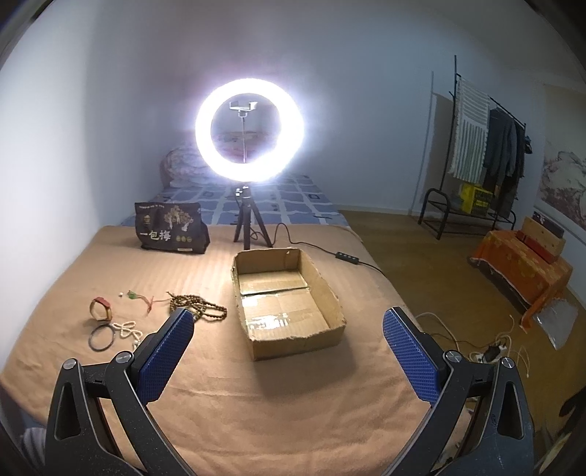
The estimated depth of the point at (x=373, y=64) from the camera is 137 centimeters.
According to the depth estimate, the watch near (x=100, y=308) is 37 centimeters from the camera.
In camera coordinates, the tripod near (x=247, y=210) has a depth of 59 centimeters.
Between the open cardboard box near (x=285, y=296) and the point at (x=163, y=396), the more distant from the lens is the open cardboard box near (x=285, y=296).
